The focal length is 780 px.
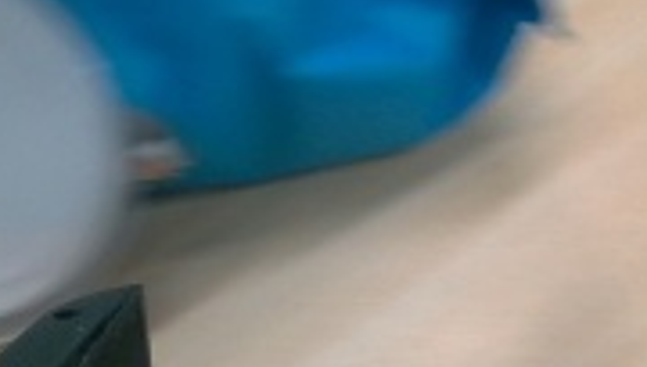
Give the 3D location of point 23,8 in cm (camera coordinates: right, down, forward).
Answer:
(-4.3, -2.5, 11.9)

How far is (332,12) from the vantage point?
0.137m

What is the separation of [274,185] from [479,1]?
5.3 centimetres

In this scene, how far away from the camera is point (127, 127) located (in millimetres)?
130

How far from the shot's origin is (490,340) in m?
0.137

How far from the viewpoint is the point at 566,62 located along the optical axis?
0.181m

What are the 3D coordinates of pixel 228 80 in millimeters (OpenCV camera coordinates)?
(-15, -16, 127)

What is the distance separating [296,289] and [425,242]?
27 mm

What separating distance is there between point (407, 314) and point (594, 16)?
95mm

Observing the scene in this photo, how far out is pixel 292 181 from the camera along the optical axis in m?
0.160

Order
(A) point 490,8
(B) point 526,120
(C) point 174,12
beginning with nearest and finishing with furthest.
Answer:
1. (C) point 174,12
2. (A) point 490,8
3. (B) point 526,120

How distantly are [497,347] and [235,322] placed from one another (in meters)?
0.048

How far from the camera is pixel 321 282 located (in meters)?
0.145

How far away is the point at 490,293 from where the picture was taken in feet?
0.470

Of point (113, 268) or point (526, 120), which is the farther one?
point (526, 120)

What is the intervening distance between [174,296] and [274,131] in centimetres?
3.6

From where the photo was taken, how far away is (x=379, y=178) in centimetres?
16.0

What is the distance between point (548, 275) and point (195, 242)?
0.222 feet

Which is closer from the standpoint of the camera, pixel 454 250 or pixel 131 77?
pixel 131 77

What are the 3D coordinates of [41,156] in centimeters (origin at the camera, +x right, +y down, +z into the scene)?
(-4.2, -0.4, 12.0)

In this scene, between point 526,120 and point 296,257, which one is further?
point 526,120

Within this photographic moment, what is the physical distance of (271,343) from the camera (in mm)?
138

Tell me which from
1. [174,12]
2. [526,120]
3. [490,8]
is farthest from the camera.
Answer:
[526,120]
